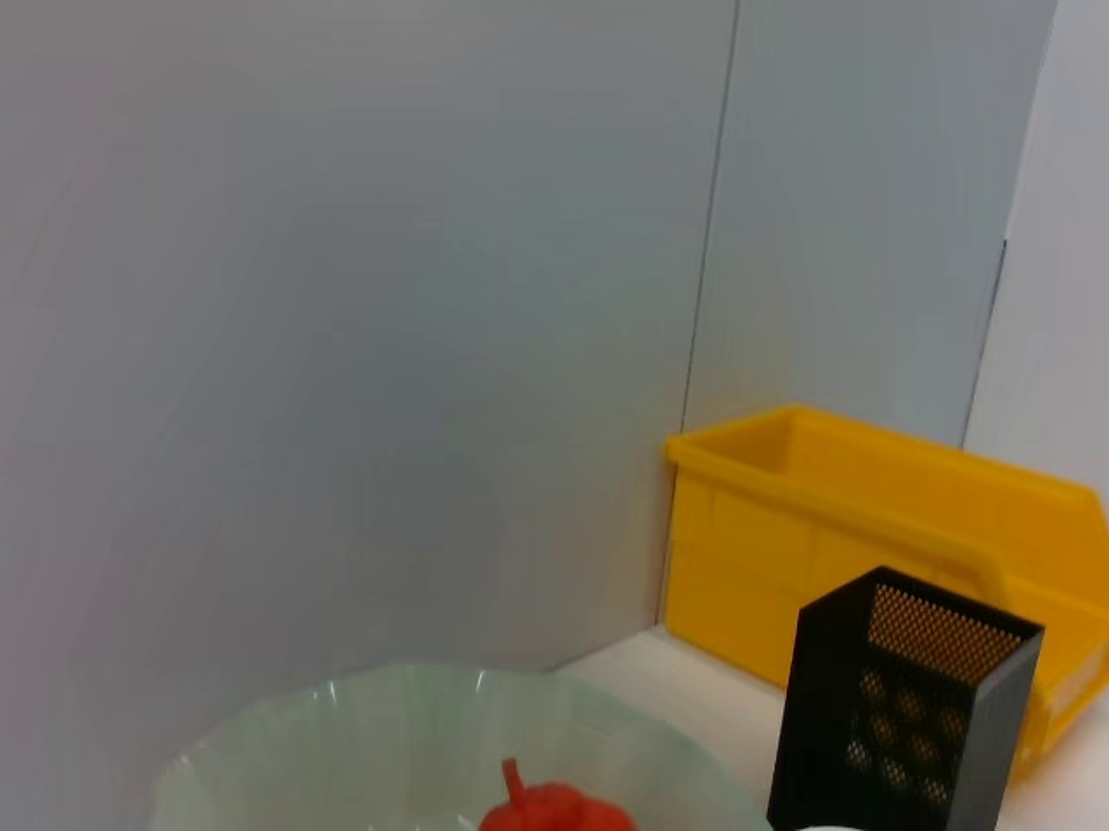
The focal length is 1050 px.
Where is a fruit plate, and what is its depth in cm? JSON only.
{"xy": [347, 747], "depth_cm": 42.7}
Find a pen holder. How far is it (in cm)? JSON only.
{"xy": [901, 710], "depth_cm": 39.5}
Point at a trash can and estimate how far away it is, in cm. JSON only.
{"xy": [832, 518], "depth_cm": 52.2}
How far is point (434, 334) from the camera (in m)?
0.44
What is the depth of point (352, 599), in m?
0.45
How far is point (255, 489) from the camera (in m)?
0.39
